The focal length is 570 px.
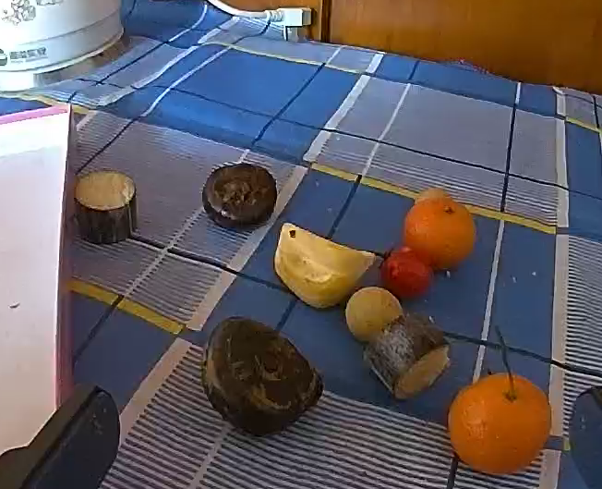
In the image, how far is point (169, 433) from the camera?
0.724 ft

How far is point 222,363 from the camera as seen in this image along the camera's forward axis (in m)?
0.21

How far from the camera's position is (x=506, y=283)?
29.8 centimetres

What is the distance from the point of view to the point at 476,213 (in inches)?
13.55

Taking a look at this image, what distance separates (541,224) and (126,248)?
0.824 feet

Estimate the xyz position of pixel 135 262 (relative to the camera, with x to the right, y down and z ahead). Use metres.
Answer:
(-0.089, 0.010, 0.297)

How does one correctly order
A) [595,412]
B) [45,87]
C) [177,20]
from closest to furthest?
[595,412] → [45,87] → [177,20]

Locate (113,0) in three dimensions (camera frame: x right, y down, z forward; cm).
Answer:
(-17.8, -22.3, 47.3)

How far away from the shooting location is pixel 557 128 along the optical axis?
426mm

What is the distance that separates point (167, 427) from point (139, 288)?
84 millimetres

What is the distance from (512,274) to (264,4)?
0.41m

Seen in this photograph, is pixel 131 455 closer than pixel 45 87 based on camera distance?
Yes

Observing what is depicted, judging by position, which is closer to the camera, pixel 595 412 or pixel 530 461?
pixel 595 412

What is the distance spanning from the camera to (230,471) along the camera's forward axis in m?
0.21

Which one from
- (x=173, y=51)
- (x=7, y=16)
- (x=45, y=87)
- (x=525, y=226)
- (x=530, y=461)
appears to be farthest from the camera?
(x=173, y=51)

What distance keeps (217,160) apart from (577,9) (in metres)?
0.37

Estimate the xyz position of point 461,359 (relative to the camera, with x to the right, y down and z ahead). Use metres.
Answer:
(0.075, 0.055, 0.259)

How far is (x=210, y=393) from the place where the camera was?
0.21 metres

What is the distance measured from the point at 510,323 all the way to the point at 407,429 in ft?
0.28

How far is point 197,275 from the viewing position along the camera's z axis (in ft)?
0.96

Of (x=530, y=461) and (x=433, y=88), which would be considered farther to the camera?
(x=433, y=88)

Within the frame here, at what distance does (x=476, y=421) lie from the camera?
7.94 inches

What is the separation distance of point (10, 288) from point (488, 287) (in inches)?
10.10
